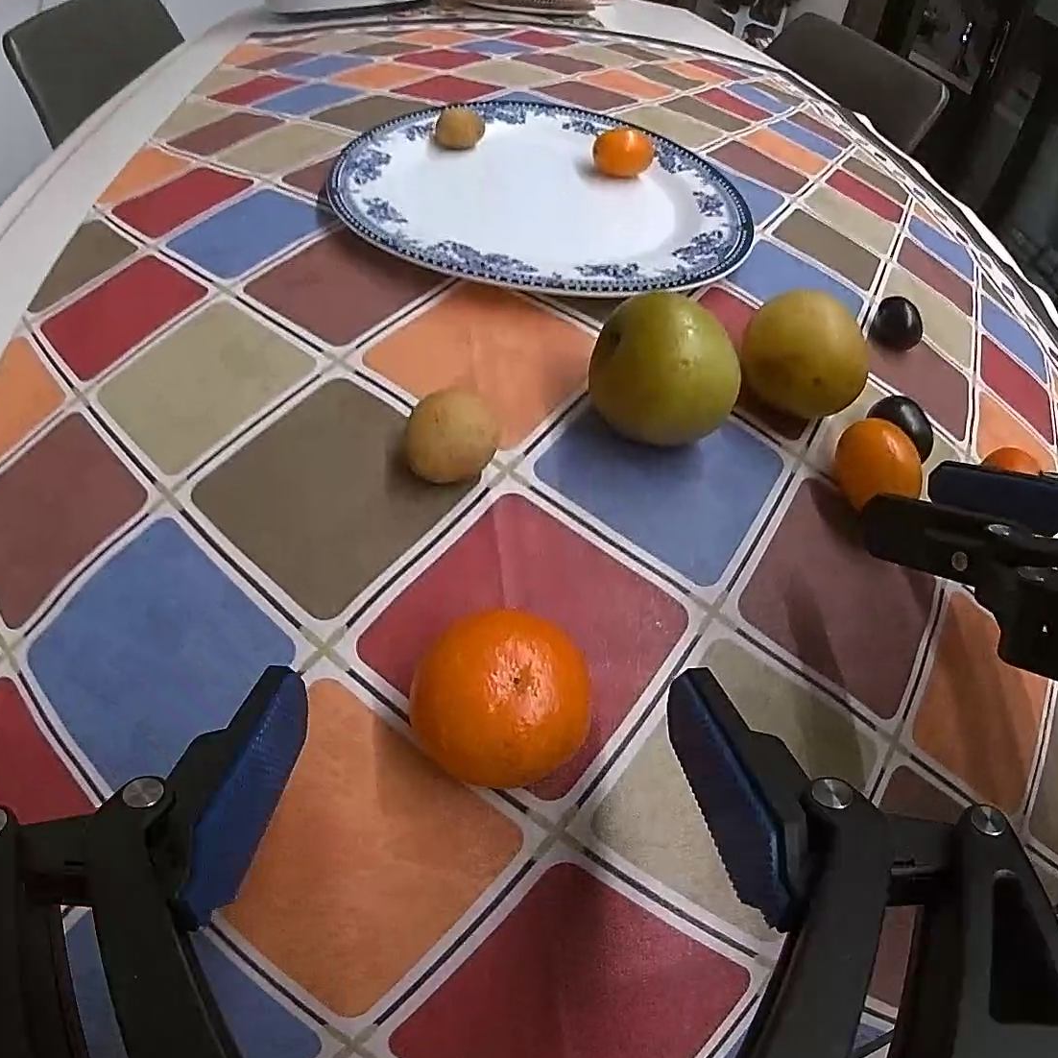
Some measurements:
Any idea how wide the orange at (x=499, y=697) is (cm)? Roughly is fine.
4 centimeters.
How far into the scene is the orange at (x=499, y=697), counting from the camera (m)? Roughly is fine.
0.11 meters.
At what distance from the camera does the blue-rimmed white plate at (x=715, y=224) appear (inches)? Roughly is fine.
10 inches.
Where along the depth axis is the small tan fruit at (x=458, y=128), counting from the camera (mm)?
279 millimeters.
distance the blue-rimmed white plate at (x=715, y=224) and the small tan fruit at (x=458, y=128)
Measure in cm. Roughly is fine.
15 centimeters.
